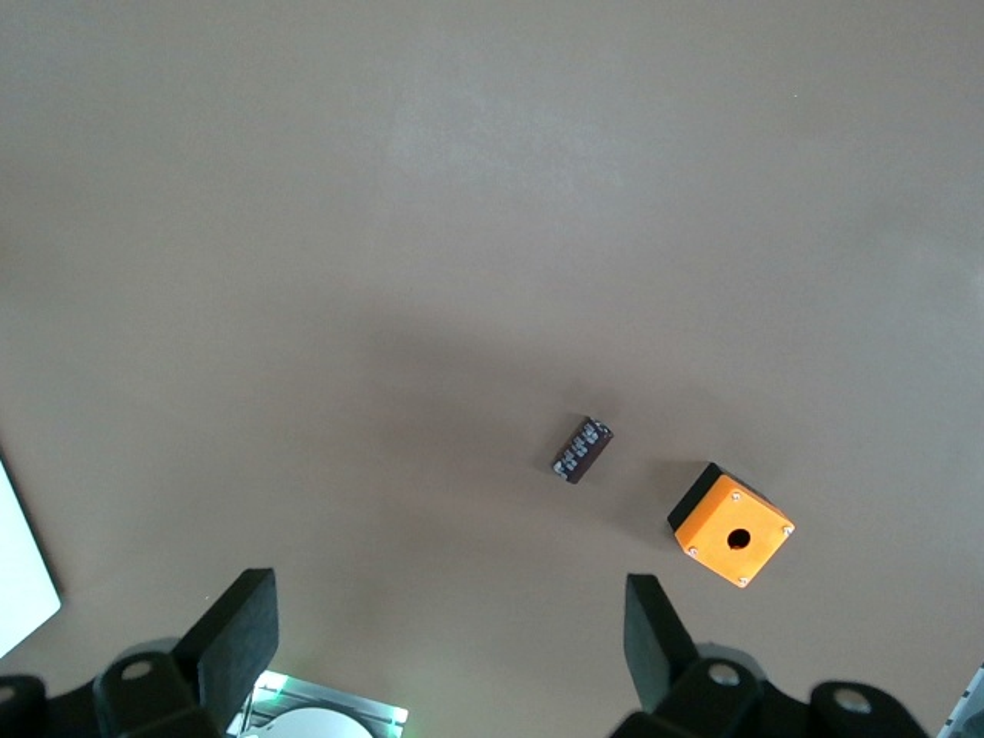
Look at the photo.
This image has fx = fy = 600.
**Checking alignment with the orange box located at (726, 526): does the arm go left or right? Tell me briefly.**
I'd say right.

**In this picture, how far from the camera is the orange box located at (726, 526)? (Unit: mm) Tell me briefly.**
539 mm or so.

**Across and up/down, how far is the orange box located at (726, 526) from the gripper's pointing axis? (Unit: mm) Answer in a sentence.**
Move the gripper 224 mm to the right and 124 mm down.

